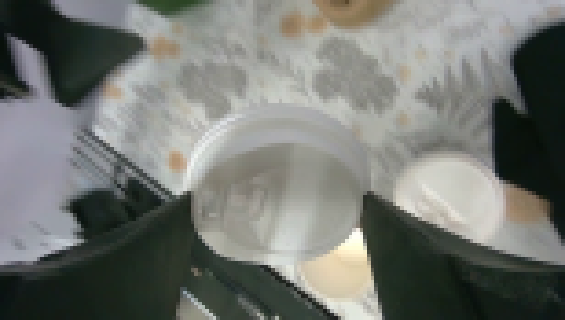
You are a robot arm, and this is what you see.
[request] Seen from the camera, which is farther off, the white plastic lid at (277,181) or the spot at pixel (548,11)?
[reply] The spot at pixel (548,11)
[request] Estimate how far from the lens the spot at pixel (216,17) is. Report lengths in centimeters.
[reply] Approx. 51.4 cm
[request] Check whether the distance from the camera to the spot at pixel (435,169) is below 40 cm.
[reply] Yes
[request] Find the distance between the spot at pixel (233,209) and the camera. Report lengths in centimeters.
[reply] Approx. 14.0 cm
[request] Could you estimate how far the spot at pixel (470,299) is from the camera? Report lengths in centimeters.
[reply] Approx. 6.4 cm
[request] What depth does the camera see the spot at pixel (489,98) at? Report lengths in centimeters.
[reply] Approx. 34.6 cm
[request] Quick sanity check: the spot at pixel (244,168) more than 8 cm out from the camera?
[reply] Yes
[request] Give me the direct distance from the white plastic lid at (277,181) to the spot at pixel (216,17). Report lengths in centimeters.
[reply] Approx. 46.4 cm
